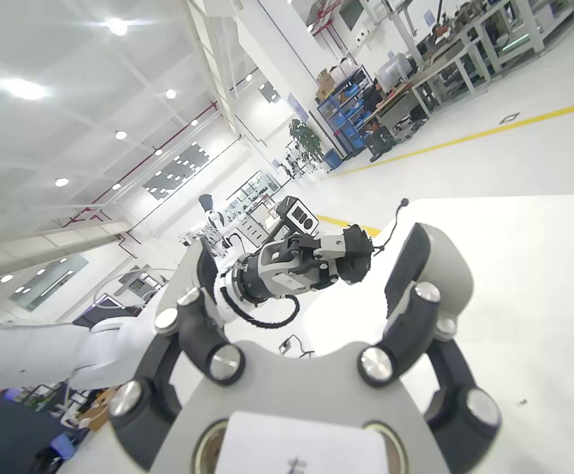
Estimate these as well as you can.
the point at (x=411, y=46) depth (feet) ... 11.5
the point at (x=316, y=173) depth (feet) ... 20.6
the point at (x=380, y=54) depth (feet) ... 15.4
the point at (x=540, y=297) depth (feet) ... 1.0
